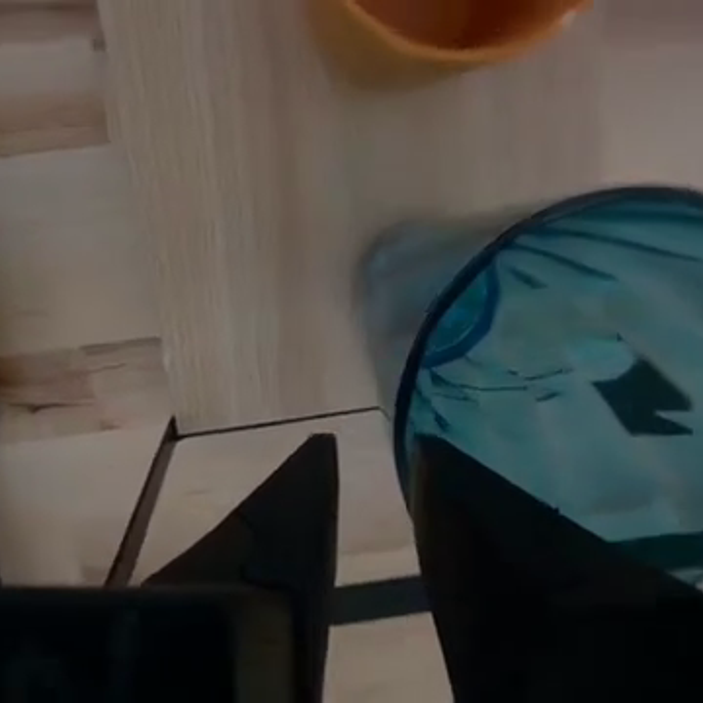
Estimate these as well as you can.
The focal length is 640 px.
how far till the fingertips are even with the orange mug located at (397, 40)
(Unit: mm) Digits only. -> 80
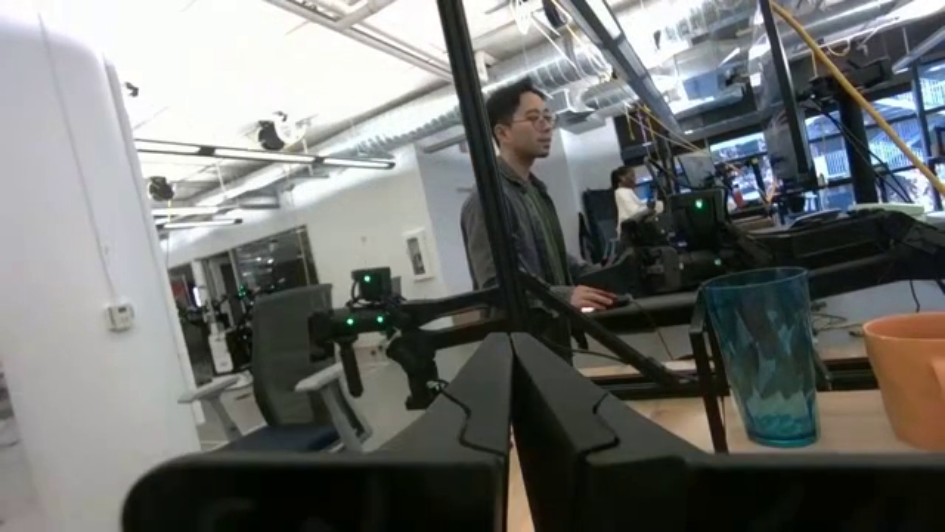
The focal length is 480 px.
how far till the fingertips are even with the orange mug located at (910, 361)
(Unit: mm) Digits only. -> 233
